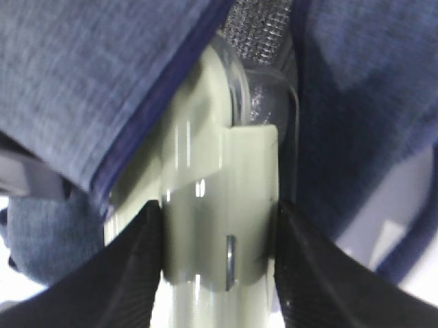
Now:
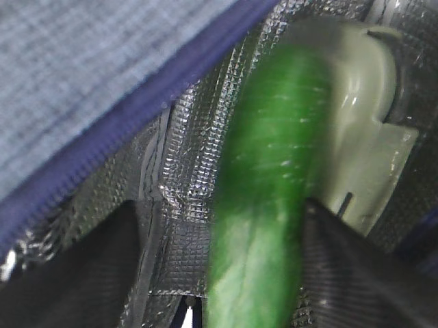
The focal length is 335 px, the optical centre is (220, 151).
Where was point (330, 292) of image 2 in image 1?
on the gripper
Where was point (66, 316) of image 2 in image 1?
on the gripper
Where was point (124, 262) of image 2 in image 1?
on the gripper
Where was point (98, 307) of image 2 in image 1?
on the gripper
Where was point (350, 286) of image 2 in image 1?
on the gripper
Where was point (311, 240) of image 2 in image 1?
on the gripper
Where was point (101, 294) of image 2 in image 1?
on the gripper
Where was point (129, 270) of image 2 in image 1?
on the gripper
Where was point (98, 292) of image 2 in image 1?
on the gripper
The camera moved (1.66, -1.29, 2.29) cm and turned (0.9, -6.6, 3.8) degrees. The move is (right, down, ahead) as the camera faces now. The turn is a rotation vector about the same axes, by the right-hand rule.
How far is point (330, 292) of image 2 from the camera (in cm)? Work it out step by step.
Match in image 1: it moves with the camera, so can't triangulate
Estimated depth ≈ 9.1 cm
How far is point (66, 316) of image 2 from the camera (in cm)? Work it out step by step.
Match in image 1: it moves with the camera, so can't triangulate
Estimated depth ≈ 6.4 cm
